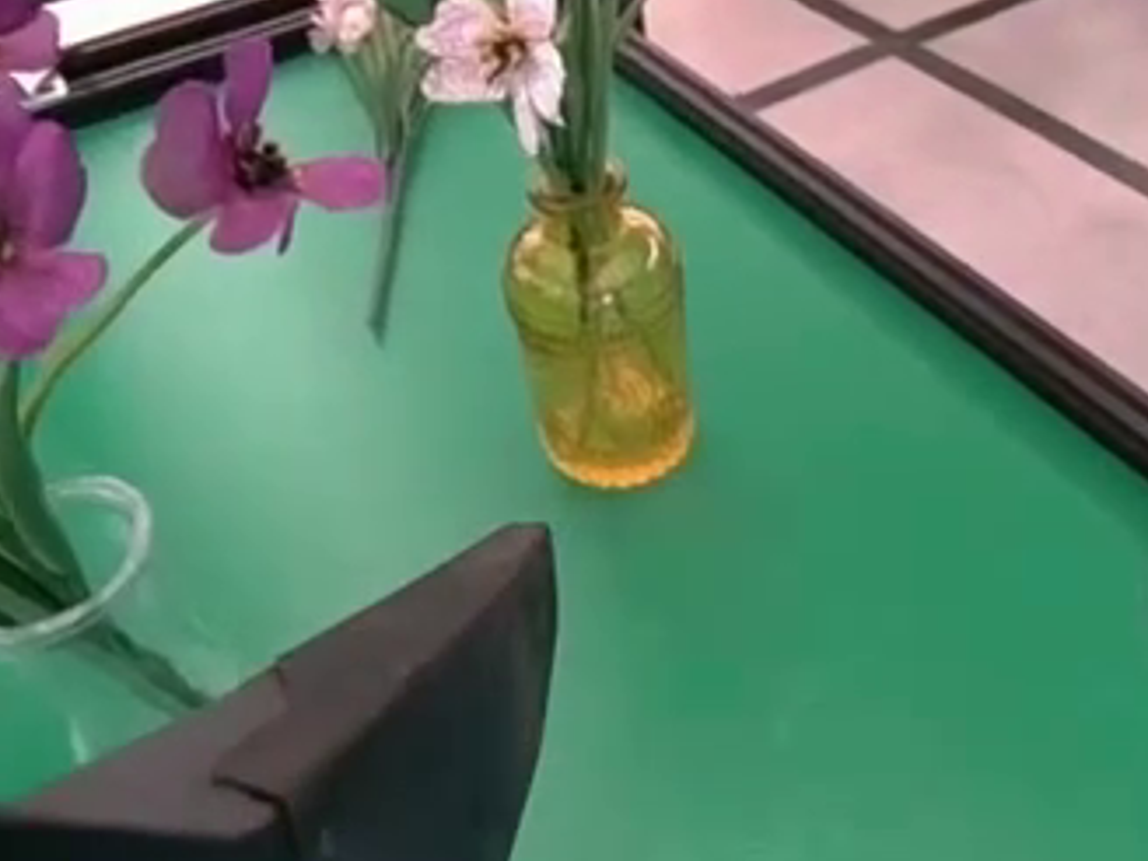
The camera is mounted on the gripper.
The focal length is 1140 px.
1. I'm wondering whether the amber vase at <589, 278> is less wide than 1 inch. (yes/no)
No.
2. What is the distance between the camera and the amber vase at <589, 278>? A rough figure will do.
16 inches.
